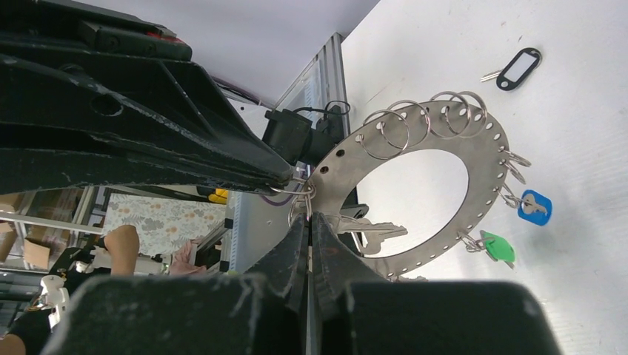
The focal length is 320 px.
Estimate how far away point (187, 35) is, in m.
0.722
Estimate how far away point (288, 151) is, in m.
0.530
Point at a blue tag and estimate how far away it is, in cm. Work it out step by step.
Position in the image: (535, 207)
Edges: (530, 221), (541, 194)
Size in pixels = sqrt((541 - 530)^2 + (221 - 194)^2) = 29 px
Actual size ≈ 2.6 cm
Distance = focal length * actual size / size in pixels = 320 * 2.6 / 29 = 28.7 cm
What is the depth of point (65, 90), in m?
0.104
